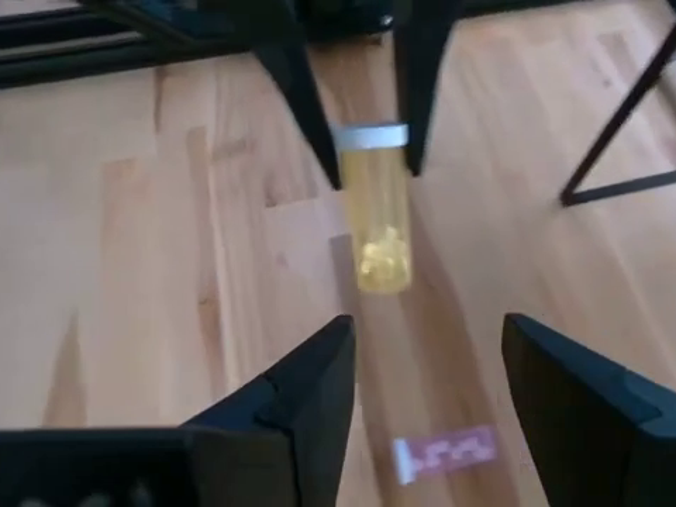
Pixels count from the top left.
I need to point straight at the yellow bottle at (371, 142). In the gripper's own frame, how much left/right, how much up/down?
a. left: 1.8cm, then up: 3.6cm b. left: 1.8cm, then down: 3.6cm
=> a
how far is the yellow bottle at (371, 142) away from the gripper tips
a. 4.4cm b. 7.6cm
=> b
